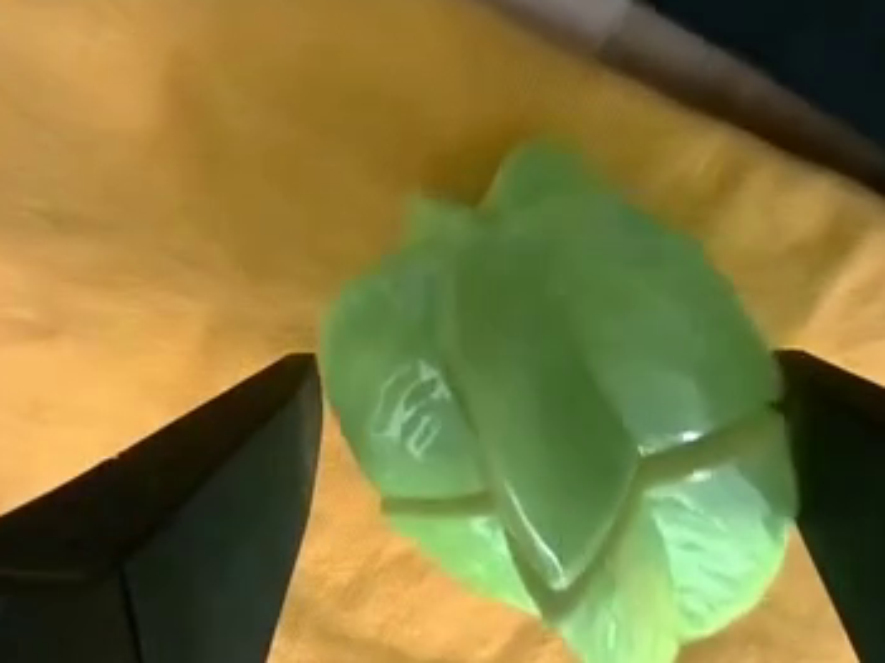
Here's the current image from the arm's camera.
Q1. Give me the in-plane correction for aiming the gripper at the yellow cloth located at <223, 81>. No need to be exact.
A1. Roughly 4cm left and 4cm up.

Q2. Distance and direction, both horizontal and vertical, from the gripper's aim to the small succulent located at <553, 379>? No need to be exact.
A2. You'd go 0cm left and 1cm up.

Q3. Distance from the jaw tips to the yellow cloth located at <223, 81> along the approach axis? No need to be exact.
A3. Approximately 1cm.

